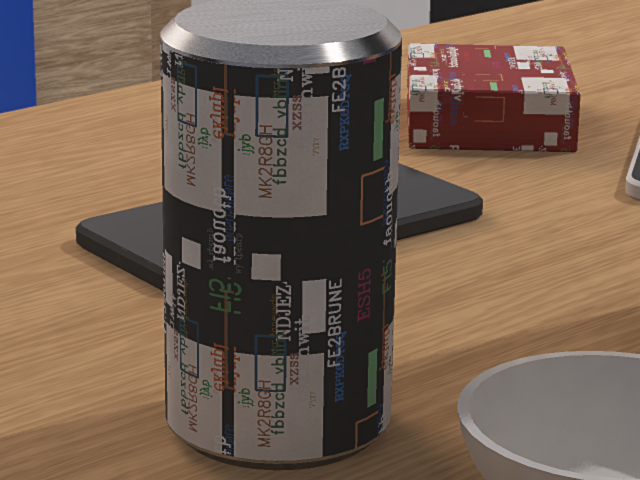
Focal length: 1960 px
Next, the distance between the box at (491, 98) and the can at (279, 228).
Straight line: 325 mm.
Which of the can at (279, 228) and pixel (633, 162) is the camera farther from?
The more distant is pixel (633, 162).
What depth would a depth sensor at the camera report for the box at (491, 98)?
It's about 830 mm away.
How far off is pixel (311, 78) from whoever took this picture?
I'd estimate 508 mm.
